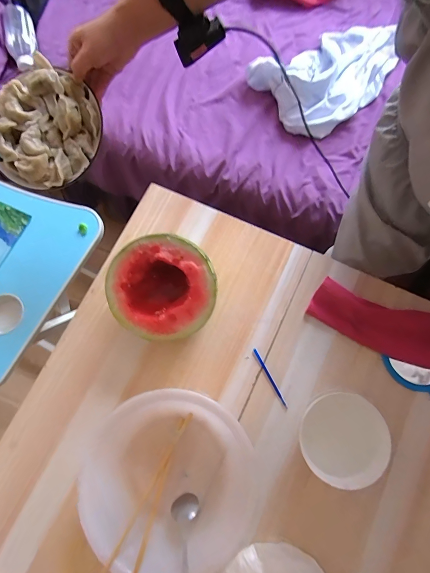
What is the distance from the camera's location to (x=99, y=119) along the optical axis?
0.455 m

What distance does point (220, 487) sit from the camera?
19.20 inches

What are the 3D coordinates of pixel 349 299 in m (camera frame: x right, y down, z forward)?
(0.240, 0.023, 0.559)

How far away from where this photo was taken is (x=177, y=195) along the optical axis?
0.624m

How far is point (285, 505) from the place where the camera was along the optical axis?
1.604ft

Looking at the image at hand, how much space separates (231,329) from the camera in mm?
556

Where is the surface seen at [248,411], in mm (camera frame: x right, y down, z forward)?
(55, 206, 519)

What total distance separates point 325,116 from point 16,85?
0.599m

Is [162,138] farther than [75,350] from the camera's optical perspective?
Yes

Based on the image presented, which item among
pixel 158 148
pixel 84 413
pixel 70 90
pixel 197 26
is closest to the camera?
pixel 197 26

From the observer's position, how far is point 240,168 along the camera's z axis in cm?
70.4

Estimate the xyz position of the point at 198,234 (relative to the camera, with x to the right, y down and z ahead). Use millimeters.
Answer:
(-31, -99, 604)

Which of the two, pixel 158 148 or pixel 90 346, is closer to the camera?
pixel 90 346

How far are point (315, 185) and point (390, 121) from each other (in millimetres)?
232

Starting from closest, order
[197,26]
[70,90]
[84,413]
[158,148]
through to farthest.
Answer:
[197,26], [70,90], [84,413], [158,148]

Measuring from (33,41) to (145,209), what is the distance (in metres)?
0.573

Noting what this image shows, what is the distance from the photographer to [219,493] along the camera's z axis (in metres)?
0.484

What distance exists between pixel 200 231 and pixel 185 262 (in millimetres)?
161

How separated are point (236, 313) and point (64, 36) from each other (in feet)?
2.794

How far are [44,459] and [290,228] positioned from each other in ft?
2.137

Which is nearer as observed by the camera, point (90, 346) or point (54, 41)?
point (90, 346)

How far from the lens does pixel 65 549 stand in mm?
479

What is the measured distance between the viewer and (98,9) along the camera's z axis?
0.838 metres
